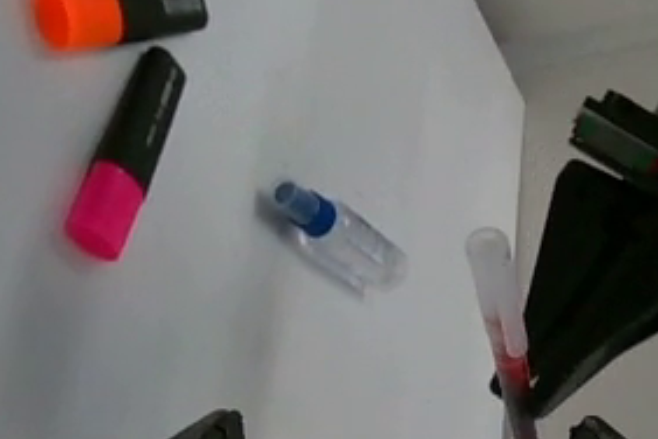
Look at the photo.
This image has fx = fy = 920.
gripper aperture needed for the pink highlighter at (115,187)? Use cm. Reply in plain English.
Answer: My estimate is 2.4 centimeters.
Estimate the camera's range to the marker at (488,246). Use cm. Reply in plain English.
Answer: Roughly 24.4 centimeters from the viewpoint.
